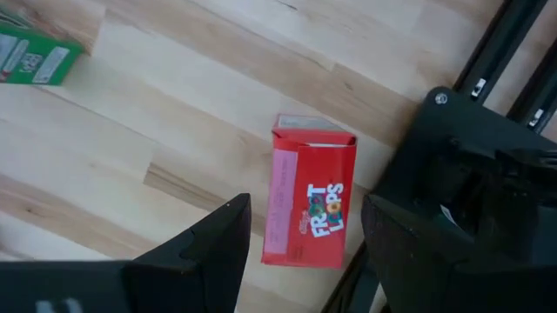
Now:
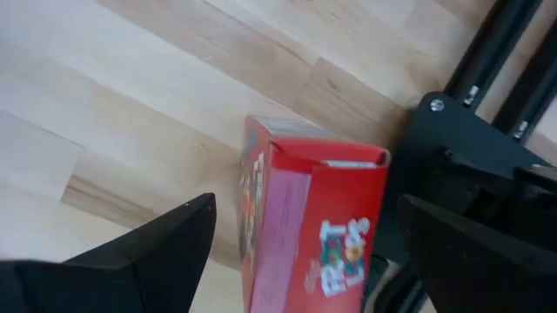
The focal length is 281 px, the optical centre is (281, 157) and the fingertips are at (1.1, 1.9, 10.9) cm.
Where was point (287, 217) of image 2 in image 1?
[285, 182]
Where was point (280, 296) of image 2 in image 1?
[283, 237]
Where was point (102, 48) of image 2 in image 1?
[168, 68]
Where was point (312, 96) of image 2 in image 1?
[331, 96]
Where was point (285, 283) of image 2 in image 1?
[286, 228]
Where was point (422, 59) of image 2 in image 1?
[431, 58]
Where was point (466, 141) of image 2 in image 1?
[472, 130]
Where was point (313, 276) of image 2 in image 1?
[305, 222]
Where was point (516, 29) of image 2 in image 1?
[522, 24]
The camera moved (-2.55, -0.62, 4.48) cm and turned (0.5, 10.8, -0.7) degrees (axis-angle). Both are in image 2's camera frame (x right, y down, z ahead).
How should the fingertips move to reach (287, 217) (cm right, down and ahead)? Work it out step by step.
Same point in image 1: (285, 182)
Lens distortion: small
Without the rotation = (285, 182) rotated by (-0.5, -10.8, 0.7) degrees = (231, 185)
Disparity in x = 231 - 287 = -56 px
Pixels from centre = 231 - 281 = -50 px
Depth = (focal length * move right - pixels from centre * move ahead) / disparity = (281 * (-2.55) - (-50) * 4.48) / (-56) = (-716.55 - (-224)) / (-56) = -492.55 / (-56) = 8.8 cm
Right of the camera = (x - centre x) * depth / focal length = (287 - 281) * 8.8 / 281 = 0.2 cm
Down from the camera = (y - centre y) * depth / focal length = (217 - 157) * 8.8 / 281 = 1.9 cm
From the fingertips = (right, down, depth) - fingertips = (0.2, 1.9, 8.8) - (1.1, 1.9, 10.9) = (-0.9, 0.0, -2.1) cm
Between the fingers? yes
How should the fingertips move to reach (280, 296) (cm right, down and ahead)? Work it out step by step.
Same point in image 1: (283, 237)
Lens distortion: small
Without the rotation = (283, 237) rotated by (-0.5, -10.8, 0.7) degrees = (228, 241)
Disparity in y = 241 - 296 = -55 px
Pixels from centre = 241 - 157 = 84 px
Depth = (focal length * move down - pixels from centre * move ahead) / disparity = (281 * (-0.62) - 84 * 4.48) / (-55) = (-174.22 - 376.32) / (-55) = -550.54 / (-55) = 10.0 cm
Right of the camera = (x - centre x) * depth / focal length = (280 - 281) * 10.0 / 281 = 0.0 cm
Down from the camera = (y - centre y) * depth / focal length = (296 - 157) * 10.0 / 281 = 4.9 cm
From the fingertips = (right, down, depth) - fingertips = (0.0, 4.9, 10.0) - (1.1, 1.9, 10.9) = (-1.1, 3.0, -0.9) cm
Between the fingers? no
